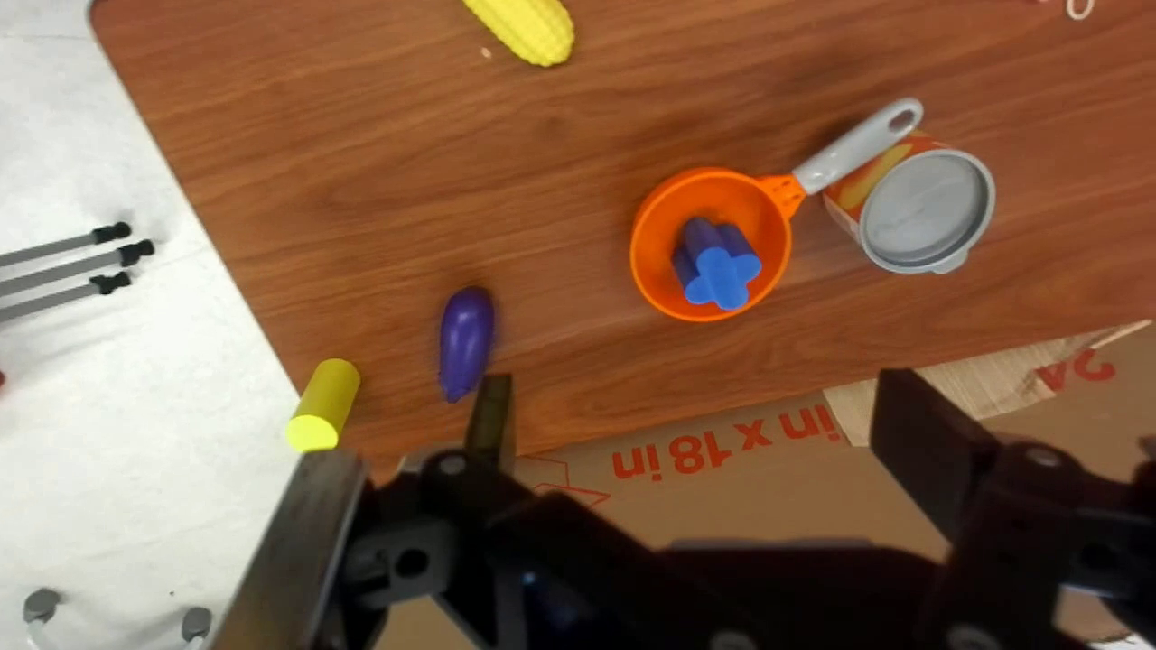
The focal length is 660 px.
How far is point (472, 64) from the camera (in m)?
0.359
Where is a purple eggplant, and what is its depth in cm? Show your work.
Position in the image: (467, 339)
Opposite edges: (440, 343), (493, 345)
Span in pixels = √((493 - 440)² + (345 - 343)²) = 53 px
Physical span ≈ 3.3 cm
Depth = focal length · physical span / span in pixels = 660 · 3.3 / 53 = 41.1 cm
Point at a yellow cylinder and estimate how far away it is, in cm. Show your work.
Position in the image: (325, 401)
Opposite edges: (301, 397), (348, 416)
Span in pixels = √((348 - 301)² + (416 - 397)²) = 51 px
Physical span ≈ 3.1 cm
Depth = focal length · physical span / span in pixels = 660 · 3.1 / 51 = 40.1 cm
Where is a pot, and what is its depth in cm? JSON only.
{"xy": [653, 245], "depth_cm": 40.8}
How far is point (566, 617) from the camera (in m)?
0.085
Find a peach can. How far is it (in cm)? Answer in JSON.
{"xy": [927, 209], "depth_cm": 33.9}
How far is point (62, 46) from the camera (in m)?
1.061
